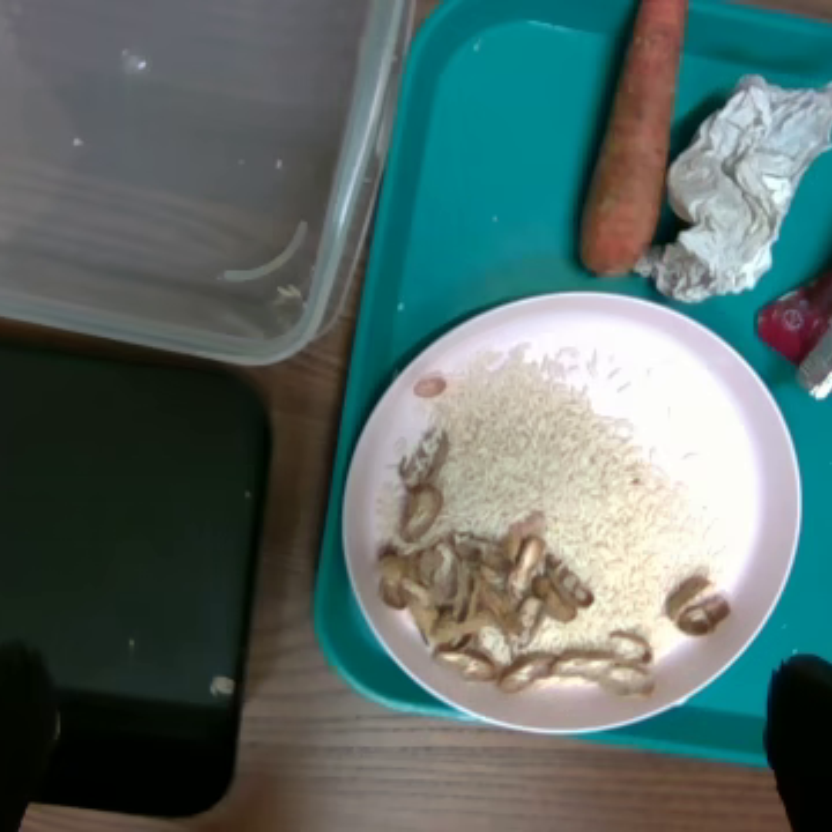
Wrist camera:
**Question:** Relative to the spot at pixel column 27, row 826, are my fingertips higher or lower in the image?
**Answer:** higher

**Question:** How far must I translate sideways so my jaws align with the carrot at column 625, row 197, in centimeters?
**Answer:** 8 right

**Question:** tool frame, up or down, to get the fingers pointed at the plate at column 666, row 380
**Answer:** down

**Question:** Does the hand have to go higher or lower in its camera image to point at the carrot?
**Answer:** up

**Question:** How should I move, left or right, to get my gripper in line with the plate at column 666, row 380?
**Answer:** right

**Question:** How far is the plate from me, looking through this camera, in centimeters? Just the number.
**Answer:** 31

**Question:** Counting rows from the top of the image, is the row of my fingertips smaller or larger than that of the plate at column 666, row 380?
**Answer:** larger

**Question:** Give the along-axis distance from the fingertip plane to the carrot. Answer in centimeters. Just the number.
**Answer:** 21

